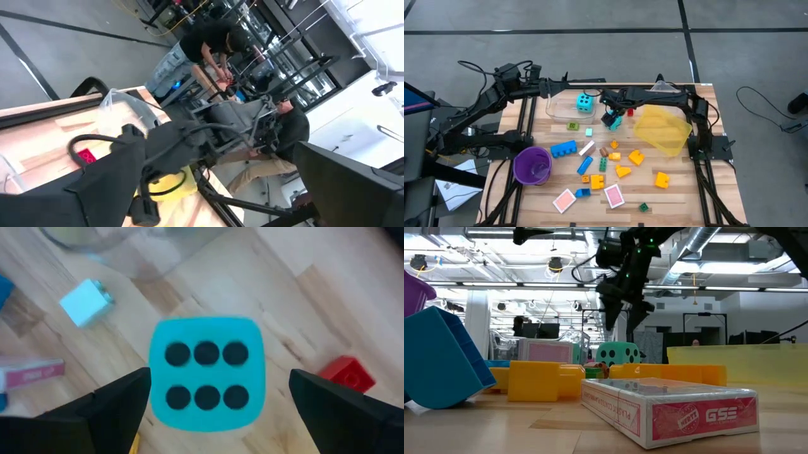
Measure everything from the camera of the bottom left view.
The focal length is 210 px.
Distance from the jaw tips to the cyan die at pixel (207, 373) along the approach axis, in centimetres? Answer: Still 2.3 centimetres.
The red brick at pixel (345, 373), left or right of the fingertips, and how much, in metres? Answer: I'd say 0.123 metres right.
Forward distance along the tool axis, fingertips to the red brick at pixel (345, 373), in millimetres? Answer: 72 millimetres along the approach axis.
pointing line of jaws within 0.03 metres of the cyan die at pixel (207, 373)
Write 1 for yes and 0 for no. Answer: 1
